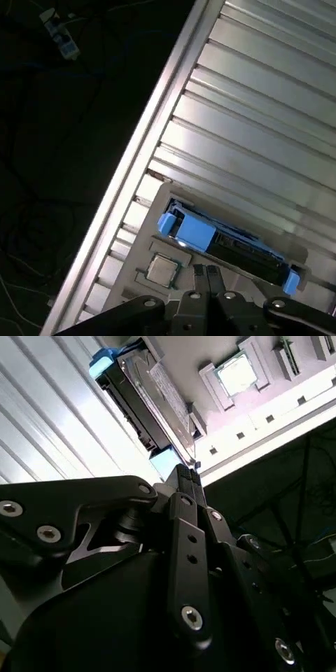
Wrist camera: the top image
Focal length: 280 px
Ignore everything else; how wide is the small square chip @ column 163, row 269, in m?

About 0.034 metres.

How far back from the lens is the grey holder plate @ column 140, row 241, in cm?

That's 36.2 centimetres.

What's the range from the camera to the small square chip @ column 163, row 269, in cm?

Around 35.0 centimetres.

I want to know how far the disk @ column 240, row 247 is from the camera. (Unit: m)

Approximately 0.219 metres.

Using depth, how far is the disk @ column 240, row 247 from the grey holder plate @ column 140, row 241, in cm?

Roughly 17.9 centimetres in a straight line.

